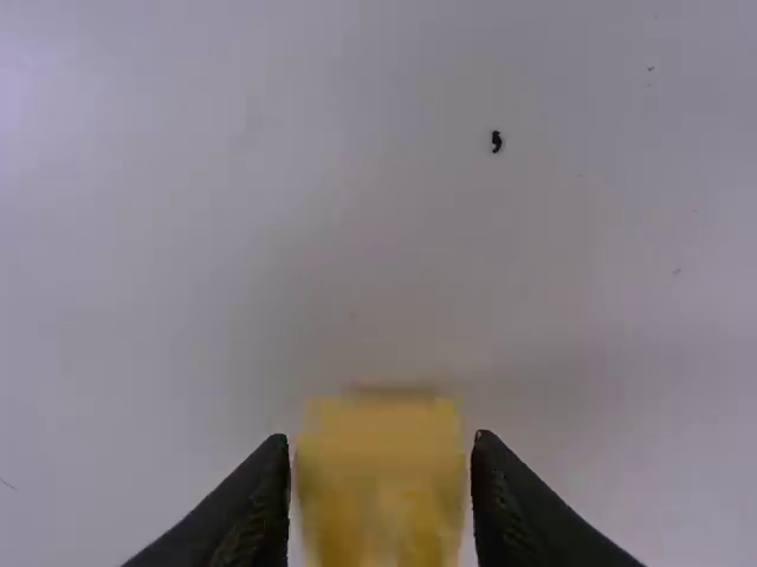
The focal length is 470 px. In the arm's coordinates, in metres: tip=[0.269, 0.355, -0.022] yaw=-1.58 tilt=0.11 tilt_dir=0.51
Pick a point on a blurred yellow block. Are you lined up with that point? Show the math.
Blurred yellow block: at (381, 483)
Spot straight below the gripper: (383, 458)
Error right in the picture ≈ 0.000 m
Error up in the picture ≈ 0.006 m (measured parallel to the ground, though from here the point appears below the landing spot)
Picture right, in the arm's axes = (cos(yaw), sin(yaw)) = (cos(-1.58), sin(-1.58)) = (-0.009, -1.000)
Picture up, in the arm's axes = (-sin(yaw), cos(yaw)) = (1.000, -0.009)
Move = error right × picture right + error up × picture up = 0.000 × (-0.009, -1.000) + 0.006 × (1.000, -0.009) = (0.006, 0.000) m
Target = tip + move = (0.269, 0.355) + (0.006, 0.000) = (0.275, 0.355) m
Distance to move = √(0.006² + 0.000²) = 0.006 m
Lined up (within 0.02 m)? 0.006 < 0.02, so yes
